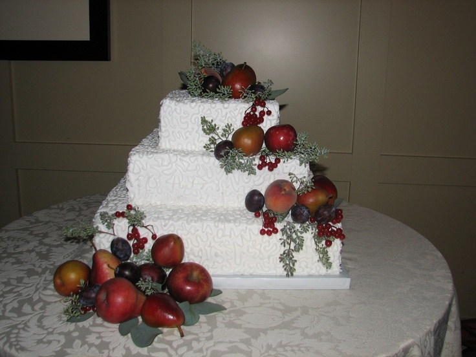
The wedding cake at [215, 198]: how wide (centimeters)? Approximately 42.3 cm
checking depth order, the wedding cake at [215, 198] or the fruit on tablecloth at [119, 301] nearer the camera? The fruit on tablecloth
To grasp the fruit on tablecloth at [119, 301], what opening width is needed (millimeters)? Approximately 68 mm
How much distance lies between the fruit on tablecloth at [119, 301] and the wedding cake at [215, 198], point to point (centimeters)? Approximately 28.2 cm
